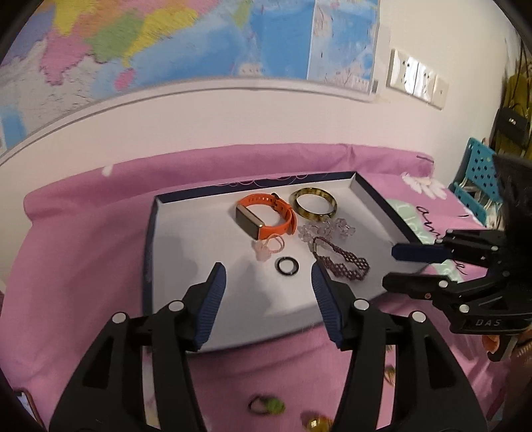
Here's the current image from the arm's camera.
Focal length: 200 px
The breadth of the orange watch is about 0.07 m.
The estimated depth of the orange watch from the camera is 0.22 m.
The actual distance between the orange watch at [248, 221] and the map at [324, 45] is close to 0.29 m.
